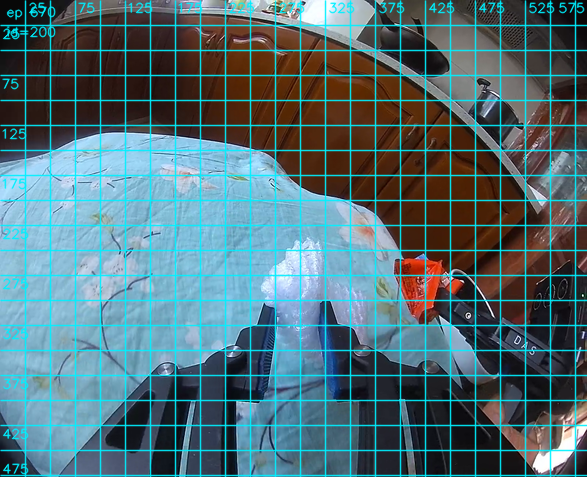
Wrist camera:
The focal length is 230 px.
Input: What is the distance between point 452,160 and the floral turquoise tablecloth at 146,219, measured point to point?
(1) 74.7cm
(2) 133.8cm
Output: (1)
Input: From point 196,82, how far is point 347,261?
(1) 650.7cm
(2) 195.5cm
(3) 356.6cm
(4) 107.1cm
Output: (4)
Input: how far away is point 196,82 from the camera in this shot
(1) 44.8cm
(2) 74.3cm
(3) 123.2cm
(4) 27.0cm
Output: (2)
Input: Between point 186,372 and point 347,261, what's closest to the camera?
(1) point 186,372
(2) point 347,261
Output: (1)
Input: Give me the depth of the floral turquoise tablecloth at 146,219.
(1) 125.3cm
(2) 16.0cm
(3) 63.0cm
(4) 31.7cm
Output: (2)
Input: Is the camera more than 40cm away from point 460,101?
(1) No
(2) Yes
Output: (2)
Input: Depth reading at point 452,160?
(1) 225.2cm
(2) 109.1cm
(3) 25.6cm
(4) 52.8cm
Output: (4)
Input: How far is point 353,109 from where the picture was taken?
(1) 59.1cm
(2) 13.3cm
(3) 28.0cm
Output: (1)
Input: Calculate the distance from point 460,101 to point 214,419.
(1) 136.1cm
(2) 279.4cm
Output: (1)
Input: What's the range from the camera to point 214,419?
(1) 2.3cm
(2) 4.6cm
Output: (2)
